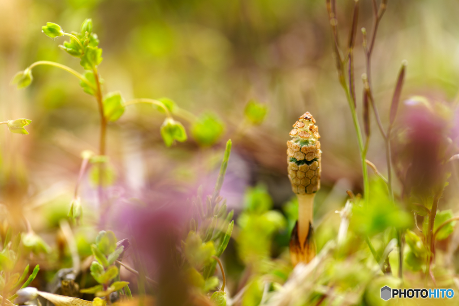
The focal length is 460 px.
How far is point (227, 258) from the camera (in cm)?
19.2
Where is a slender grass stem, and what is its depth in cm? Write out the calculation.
Location: (360, 144)
Edge pixels: (344, 83), (367, 204)
Apparent span = √((367 − 344)² + (204 − 83)²) = 123 px
True span ≈ 4.0 cm
Distance = focal length × true span ÷ apparent span = 460 × 4.0 ÷ 123 = 15.0 cm
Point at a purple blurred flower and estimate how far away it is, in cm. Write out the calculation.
Location: (423, 146)
Edge pixels: (423, 98), (423, 195)
Apparent span = 195 − 98 = 97 px
True span ≈ 3.1 cm
Distance = focal length × true span ÷ apparent span = 460 × 3.1 ÷ 97 = 14.7 cm
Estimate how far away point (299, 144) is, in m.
0.14
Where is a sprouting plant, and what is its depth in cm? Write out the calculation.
Location: (103, 100)
Edge pixels: (42, 27), (166, 145)
Apparent span = √((166 − 42)² + (145 − 27)²) = 171 px
True span ≈ 5.8 cm
Distance = focal length × true span ÷ apparent span = 460 × 5.8 ÷ 171 = 15.6 cm
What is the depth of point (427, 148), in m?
0.14
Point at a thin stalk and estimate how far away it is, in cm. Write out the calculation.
Location: (101, 135)
Edge pixels: (97, 68), (102, 222)
Apparent span = √((102 − 97)² + (222 − 68)²) = 154 px
True span ≈ 5.6 cm
Distance = focal length × true span ÷ apparent span = 460 × 5.6 ÷ 154 = 16.7 cm
